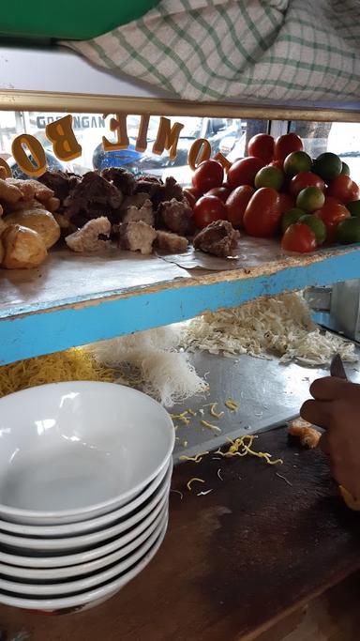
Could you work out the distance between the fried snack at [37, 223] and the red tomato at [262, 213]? My estimate is 308 mm.
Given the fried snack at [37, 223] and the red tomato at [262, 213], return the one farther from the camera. The red tomato, I'd say.
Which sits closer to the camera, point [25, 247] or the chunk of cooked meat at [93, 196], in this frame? Point [25, 247] is the nearer one.
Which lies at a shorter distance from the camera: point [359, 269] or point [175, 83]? Point [175, 83] is the nearer one.
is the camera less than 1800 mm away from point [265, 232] yes
